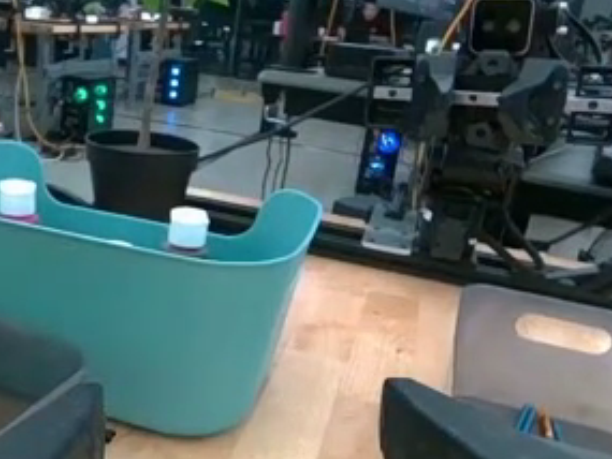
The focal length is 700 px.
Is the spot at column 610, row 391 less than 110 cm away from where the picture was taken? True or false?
true
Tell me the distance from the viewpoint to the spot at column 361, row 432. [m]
0.439 m
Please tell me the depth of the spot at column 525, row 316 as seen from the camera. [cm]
50.2 cm
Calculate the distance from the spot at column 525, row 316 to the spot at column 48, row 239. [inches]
12.8 in
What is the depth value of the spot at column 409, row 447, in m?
0.098 m
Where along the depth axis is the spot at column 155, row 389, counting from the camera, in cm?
37.1 cm
